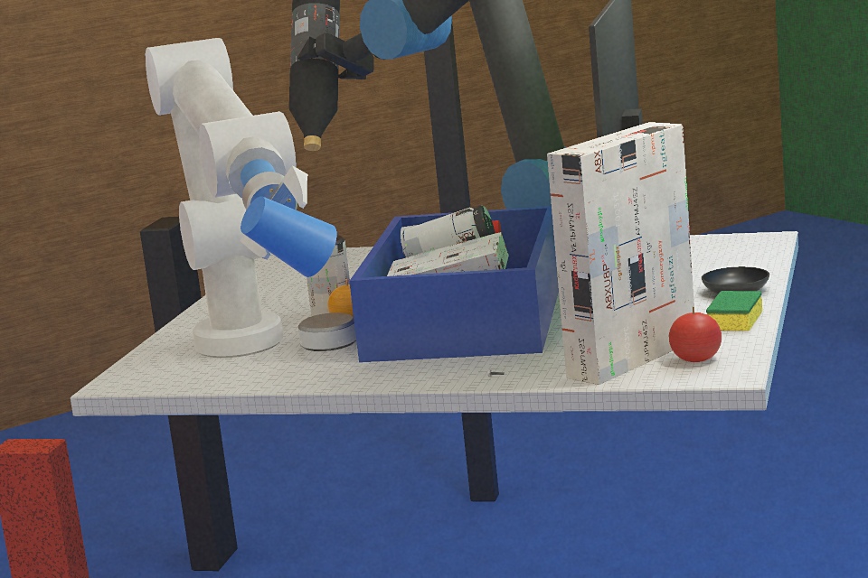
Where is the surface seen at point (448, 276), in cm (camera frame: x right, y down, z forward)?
(1.9, -1.7, 233.1)

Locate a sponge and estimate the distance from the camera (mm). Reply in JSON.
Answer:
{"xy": [736, 310], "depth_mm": 2337}

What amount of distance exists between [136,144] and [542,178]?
257.7cm

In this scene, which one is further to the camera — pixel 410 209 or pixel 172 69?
pixel 410 209

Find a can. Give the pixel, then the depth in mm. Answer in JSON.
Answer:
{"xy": [327, 331], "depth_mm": 2442}

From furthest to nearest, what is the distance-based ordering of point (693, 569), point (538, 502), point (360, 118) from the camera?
1. point (360, 118)
2. point (538, 502)
3. point (693, 569)

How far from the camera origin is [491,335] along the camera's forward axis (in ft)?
7.695

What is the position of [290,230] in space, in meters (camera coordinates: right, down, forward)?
(-0.174, -0.071, 2.054)

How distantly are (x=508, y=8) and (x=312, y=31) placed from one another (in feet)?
1.562

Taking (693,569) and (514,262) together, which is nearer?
(514,262)

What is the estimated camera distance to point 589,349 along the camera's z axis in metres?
2.182

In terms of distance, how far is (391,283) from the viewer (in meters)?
2.345

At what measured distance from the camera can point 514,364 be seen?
2.305m

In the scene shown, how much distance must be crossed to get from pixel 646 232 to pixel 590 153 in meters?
0.160

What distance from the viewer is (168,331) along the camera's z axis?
2.638 m

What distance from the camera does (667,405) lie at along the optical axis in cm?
215.0

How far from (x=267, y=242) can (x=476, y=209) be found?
0.522 meters

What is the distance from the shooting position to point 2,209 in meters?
4.860

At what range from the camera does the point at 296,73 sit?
3039 millimetres
